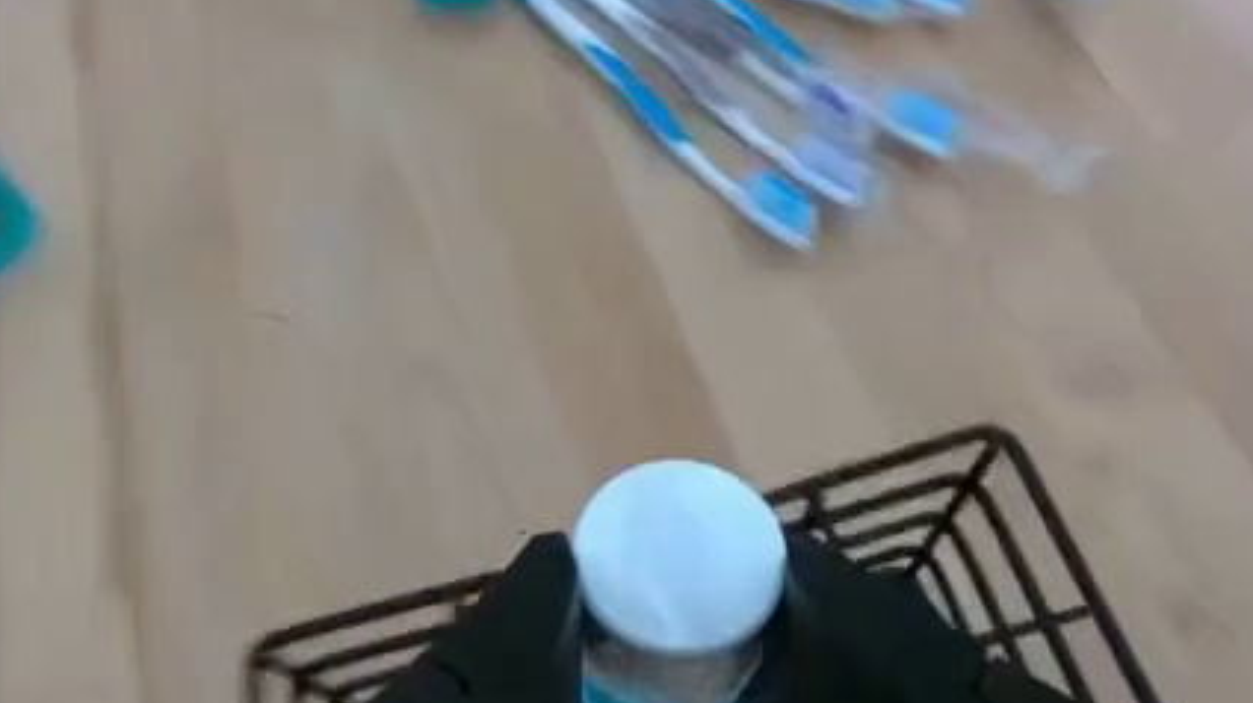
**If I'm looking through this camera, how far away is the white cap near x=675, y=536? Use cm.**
That's 10 cm.

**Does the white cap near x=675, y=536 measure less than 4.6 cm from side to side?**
Yes

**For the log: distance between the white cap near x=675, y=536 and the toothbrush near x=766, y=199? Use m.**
About 0.25 m apart.

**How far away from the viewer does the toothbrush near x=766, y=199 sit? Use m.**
Maybe 0.33 m.

